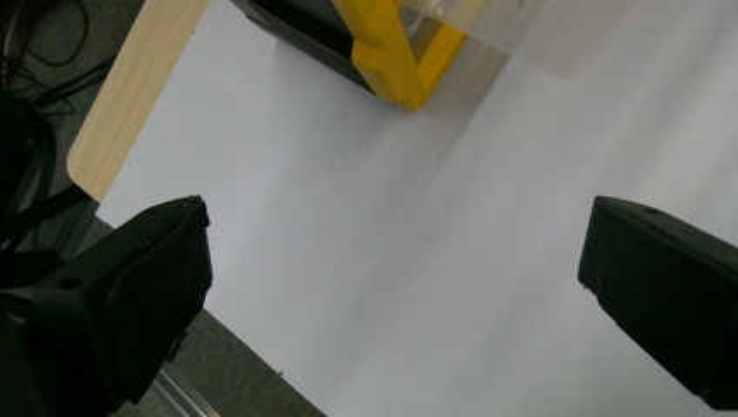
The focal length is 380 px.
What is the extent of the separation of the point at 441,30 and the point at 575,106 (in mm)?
105

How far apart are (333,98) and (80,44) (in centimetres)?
142.5

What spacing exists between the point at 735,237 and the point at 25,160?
1.704 metres

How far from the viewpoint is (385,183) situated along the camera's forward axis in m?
0.288

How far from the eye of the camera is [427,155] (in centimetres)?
28.1

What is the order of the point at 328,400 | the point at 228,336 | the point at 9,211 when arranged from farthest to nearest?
1. the point at 9,211
2. the point at 228,336
3. the point at 328,400

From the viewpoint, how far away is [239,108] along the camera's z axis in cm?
32.9

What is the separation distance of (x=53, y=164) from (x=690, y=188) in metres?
1.636

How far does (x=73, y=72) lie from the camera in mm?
1266

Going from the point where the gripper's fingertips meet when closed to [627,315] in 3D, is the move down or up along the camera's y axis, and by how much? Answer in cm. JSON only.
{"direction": "down", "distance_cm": 2.1}

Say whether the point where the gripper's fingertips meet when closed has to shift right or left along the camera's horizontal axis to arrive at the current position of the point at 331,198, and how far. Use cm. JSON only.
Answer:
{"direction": "left", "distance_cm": 4.0}

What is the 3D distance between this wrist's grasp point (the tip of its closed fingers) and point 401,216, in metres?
0.173

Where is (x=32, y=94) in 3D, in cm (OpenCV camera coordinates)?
(-116.4, -39.5, 129.5)

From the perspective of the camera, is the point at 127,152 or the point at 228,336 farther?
the point at 228,336

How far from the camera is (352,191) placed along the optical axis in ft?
0.968

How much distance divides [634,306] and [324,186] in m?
0.244

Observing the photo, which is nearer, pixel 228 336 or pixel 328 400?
pixel 328 400

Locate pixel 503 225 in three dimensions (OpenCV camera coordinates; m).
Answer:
(0.094, 0.011, 0.264)

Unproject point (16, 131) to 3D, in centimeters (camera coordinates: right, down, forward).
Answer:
(-111.5, -24.6, 118.6)

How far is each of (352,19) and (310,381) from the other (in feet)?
0.845

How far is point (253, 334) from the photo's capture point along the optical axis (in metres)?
0.311

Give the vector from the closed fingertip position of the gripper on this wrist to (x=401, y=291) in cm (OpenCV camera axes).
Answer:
(1.4, 5.9, 16.9)

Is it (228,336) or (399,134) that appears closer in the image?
(399,134)

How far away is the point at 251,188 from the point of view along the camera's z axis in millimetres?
320

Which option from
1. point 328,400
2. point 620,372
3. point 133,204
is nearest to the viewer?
point 620,372

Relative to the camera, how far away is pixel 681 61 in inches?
9.48

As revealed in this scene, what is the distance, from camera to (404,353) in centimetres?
27.7
